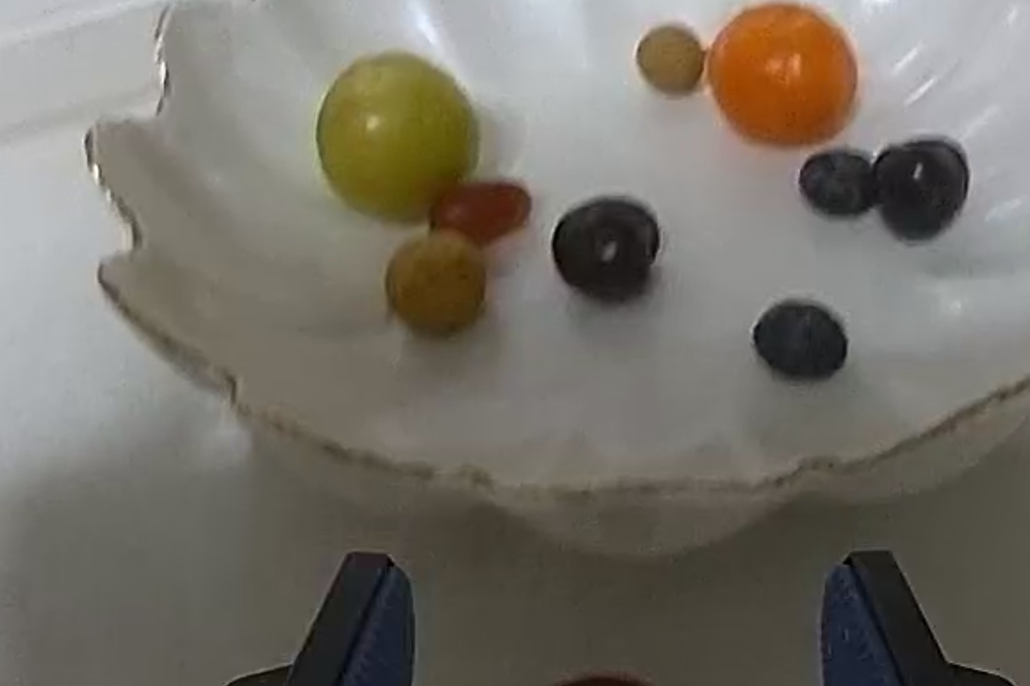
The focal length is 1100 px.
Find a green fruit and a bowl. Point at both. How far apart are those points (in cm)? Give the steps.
Green fruit: at (398, 130), depth ≈ 29.5 cm
Bowl: at (624, 428), depth ≈ 25.4 cm
Difference in the image plane ≈ 9.7 cm
Depth difference = 29.5 - 25.4 = 4.1 cm
Total distance = √(difference in the image plane² + depth difference²) = √(9.7² + 4.1²) = 10.5 cm
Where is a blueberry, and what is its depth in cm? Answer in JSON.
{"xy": [922, 179], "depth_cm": 27.7}
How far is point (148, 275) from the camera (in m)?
0.232
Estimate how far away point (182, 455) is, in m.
0.272
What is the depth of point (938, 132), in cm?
30.9
